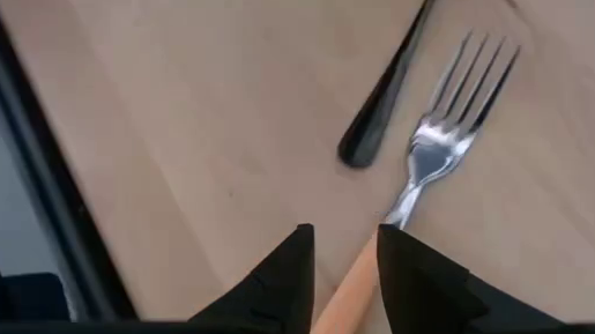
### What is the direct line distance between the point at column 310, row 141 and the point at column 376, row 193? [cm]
3.9

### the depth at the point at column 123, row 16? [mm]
218

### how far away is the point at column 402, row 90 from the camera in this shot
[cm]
16.7

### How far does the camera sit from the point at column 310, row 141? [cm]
17.4

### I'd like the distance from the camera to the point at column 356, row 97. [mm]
172

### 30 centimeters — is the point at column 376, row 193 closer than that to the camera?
Yes.

